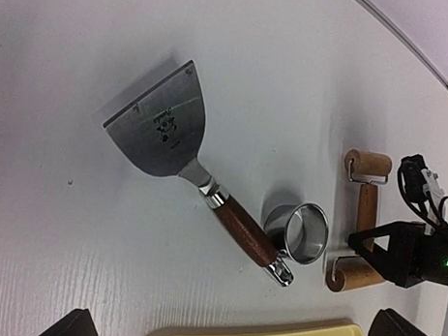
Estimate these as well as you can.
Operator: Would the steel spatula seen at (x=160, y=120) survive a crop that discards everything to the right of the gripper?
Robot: Yes
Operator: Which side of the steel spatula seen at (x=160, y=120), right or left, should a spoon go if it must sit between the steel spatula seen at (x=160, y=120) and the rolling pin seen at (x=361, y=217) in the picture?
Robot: Right
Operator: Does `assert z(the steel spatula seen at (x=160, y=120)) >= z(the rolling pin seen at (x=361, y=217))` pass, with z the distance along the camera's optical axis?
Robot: No
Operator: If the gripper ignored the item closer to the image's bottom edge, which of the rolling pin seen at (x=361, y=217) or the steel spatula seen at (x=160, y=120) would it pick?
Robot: The steel spatula
